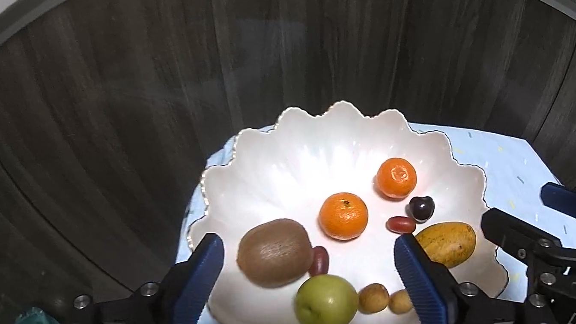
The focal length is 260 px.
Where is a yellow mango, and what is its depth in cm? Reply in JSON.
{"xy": [447, 242], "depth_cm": 20.7}
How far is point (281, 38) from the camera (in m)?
0.39
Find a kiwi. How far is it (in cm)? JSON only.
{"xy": [274, 253], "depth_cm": 19.4}
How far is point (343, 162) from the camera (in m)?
0.31
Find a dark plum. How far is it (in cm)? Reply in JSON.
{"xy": [422, 208], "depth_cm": 25.9}
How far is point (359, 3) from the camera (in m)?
0.43
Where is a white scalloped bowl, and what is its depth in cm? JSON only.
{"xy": [268, 149], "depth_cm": 28.2}
